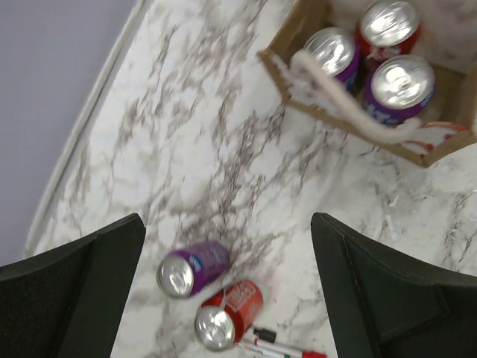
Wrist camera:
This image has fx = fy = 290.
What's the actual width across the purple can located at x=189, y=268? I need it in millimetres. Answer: 57 mm
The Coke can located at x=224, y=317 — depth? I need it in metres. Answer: 0.34 m
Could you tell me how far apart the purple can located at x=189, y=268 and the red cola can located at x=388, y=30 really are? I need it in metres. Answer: 0.34 m
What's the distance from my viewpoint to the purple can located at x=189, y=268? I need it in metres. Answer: 0.36 m
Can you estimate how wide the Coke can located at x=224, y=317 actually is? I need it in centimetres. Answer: 6 cm
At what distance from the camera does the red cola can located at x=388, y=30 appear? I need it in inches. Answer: 12 in
